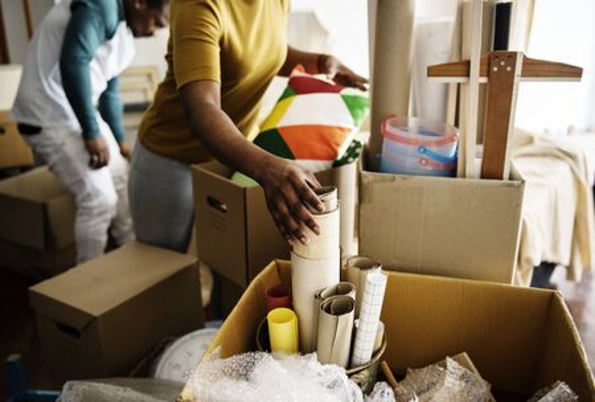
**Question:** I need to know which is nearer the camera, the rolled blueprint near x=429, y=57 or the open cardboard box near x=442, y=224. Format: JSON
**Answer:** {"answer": "open cardboard box"}

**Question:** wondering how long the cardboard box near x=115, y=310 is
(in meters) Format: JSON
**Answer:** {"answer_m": 0.48}

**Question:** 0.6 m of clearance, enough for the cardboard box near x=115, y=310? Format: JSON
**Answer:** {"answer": true}

